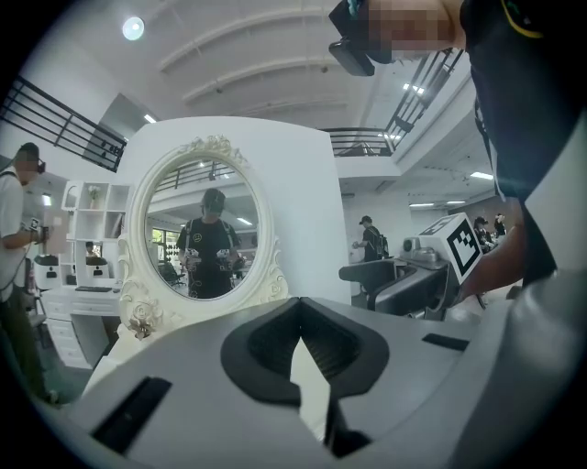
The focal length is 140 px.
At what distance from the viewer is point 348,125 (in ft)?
11.946

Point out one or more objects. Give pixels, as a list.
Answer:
- oval mirror (206, 230)

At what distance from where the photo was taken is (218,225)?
23.81 inches

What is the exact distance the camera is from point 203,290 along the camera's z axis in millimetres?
489

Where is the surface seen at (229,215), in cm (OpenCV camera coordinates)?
(-32.0, -8.1, 63.9)

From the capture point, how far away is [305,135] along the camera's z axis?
3.703ft

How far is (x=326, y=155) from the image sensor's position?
1099 mm

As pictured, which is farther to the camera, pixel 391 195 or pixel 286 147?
pixel 391 195

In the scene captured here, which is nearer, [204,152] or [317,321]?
[317,321]

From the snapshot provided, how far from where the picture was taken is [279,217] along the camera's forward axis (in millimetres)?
974

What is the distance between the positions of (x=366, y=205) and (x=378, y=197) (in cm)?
56.6

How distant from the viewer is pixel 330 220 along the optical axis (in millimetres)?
1024

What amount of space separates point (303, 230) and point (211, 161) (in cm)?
70.3

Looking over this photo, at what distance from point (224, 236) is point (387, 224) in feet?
15.120

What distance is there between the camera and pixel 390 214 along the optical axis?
3922 mm

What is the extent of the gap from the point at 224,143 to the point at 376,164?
11.675 feet

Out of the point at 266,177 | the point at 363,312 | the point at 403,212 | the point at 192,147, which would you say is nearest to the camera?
the point at 363,312

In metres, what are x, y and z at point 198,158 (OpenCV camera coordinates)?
(-0.449, -0.346, 0.522)
